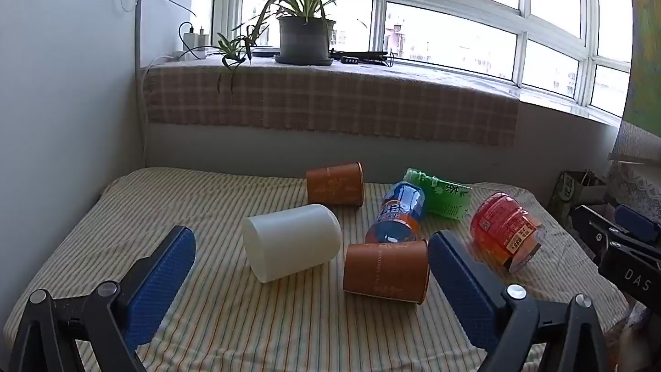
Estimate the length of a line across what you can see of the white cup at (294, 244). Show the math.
Actual size ~ 6.6 cm
Edges: (284, 210), (302, 270)
Size in pixels = sqrt((302 - 284)**2 + (270 - 210)**2) = 63 px
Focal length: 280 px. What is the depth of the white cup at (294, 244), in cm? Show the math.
Depth = focal length * actual size / size in pixels = 280 * 6.6 / 63 = 29.3 cm
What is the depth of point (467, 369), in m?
0.170
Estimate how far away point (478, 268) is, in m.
0.073
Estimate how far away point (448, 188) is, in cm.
39.9
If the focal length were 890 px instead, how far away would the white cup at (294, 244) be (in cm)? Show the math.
Depth = focal length * actual size / size in pixels = 890 * 6.6 / 63 = 93.2 cm
